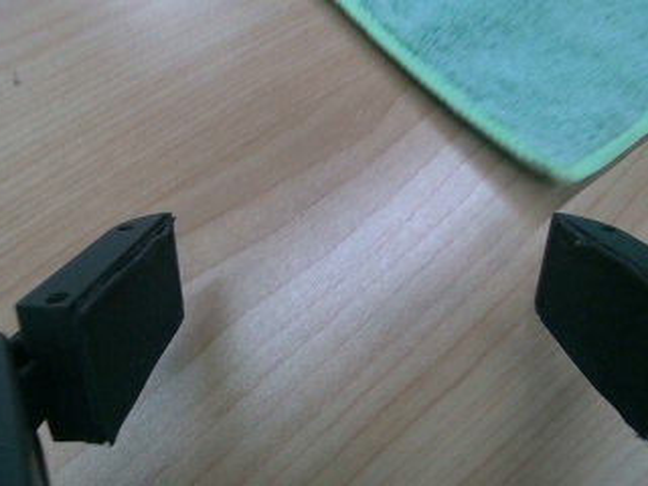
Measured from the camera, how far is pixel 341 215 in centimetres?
12.2

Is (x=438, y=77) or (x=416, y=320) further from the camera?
(x=438, y=77)

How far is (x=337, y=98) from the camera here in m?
0.138

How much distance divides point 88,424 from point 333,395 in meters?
0.053

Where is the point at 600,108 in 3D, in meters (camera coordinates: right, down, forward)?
(0.086, -0.042, 0.134)

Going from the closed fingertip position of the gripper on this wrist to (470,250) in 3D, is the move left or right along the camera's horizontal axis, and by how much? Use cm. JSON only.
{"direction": "right", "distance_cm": 2.7}

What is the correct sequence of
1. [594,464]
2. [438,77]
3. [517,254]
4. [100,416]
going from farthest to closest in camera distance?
[438,77] → [517,254] → [594,464] → [100,416]

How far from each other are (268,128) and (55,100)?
69mm

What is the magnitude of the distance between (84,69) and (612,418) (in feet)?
0.594

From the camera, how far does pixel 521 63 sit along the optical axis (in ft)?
0.465

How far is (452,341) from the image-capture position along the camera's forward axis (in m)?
0.108

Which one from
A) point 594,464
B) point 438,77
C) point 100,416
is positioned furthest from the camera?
point 438,77

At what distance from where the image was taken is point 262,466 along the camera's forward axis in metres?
0.098

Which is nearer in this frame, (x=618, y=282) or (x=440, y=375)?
(x=618, y=282)

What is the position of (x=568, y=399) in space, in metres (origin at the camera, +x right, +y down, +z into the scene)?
(0.057, 0.037, 0.102)

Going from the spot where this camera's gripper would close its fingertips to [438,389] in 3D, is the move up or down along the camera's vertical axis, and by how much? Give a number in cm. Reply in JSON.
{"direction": "down", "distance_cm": 3.3}

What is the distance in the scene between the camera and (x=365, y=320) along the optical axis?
110 millimetres

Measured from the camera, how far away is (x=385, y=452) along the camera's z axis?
9.8cm

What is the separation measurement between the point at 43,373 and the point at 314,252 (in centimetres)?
6.8

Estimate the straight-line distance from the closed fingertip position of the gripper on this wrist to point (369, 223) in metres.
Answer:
0.012

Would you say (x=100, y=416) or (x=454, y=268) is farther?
(x=454, y=268)

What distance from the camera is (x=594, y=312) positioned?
78mm

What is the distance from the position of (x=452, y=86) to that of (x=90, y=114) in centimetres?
11.4

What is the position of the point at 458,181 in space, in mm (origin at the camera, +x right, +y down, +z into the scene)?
(39, -18, 125)

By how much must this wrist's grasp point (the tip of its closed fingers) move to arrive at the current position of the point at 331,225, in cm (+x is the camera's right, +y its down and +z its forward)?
(-1.0, -0.7, 0.9)

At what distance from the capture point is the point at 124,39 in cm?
15.0

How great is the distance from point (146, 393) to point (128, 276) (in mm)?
43
